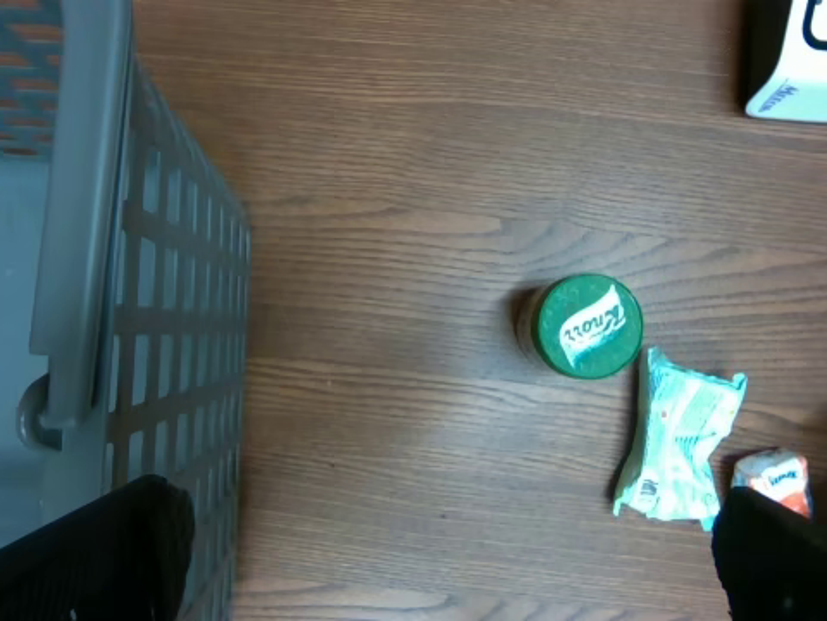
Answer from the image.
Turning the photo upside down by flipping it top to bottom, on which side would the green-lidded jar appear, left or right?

right

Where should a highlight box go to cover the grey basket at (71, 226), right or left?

left

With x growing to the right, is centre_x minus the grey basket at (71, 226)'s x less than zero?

no

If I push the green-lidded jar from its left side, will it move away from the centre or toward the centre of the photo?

away from the centre

